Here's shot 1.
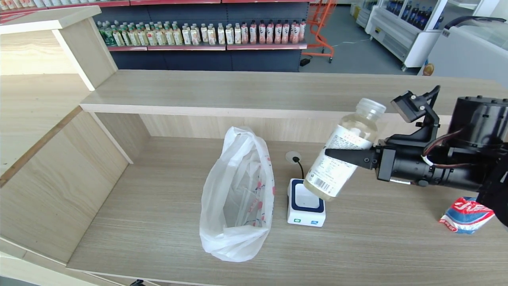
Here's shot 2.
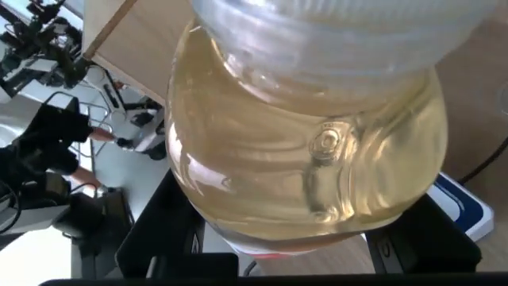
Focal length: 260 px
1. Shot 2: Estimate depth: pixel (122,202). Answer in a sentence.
Pixel (122,202) has a depth from the camera of 59.9 cm.
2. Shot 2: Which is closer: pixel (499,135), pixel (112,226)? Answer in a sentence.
Of the two, pixel (499,135) and pixel (112,226), the one nearest the camera is pixel (499,135).
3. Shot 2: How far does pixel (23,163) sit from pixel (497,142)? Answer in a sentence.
The real-world distance between pixel (497,142) and pixel (23,163) is approximately 74.8 cm.
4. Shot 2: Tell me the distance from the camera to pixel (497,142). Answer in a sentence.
The z-distance from the camera to pixel (497,142) is 32.1 cm.
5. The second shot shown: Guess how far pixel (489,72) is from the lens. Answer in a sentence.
Judging by eye, pixel (489,72) is 36.2 cm from the camera.
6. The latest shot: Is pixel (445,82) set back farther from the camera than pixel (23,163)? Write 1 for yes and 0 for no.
0
